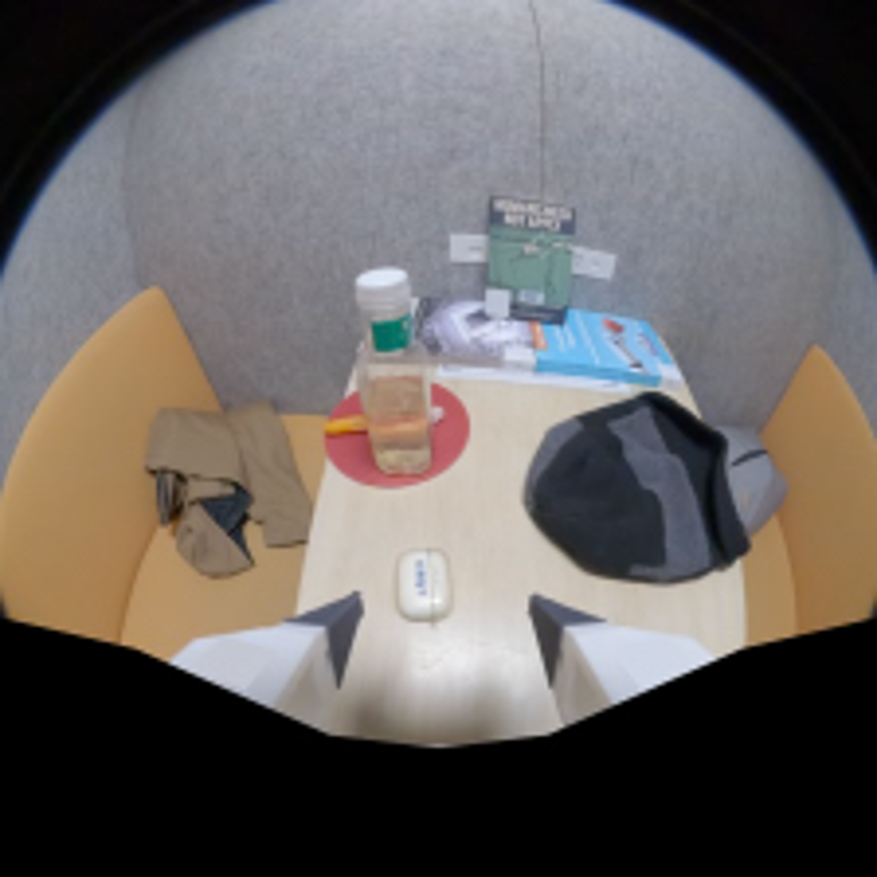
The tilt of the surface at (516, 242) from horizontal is 71°.
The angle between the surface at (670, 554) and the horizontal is 9°.
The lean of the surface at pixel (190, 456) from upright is 71°.
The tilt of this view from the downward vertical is 42°.
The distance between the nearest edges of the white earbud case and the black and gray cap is 4 inches.
